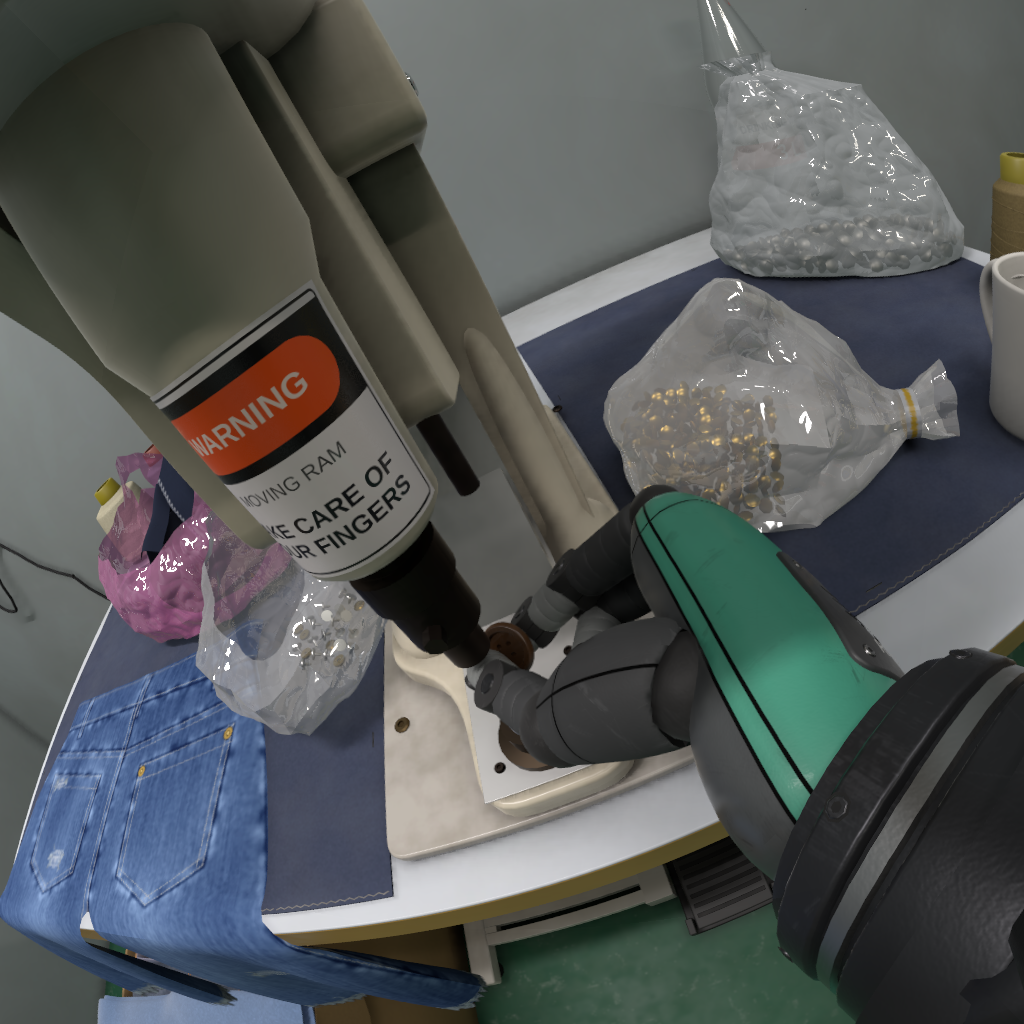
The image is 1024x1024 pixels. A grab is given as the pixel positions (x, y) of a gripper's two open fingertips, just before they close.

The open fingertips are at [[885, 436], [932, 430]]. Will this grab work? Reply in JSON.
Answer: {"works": true}

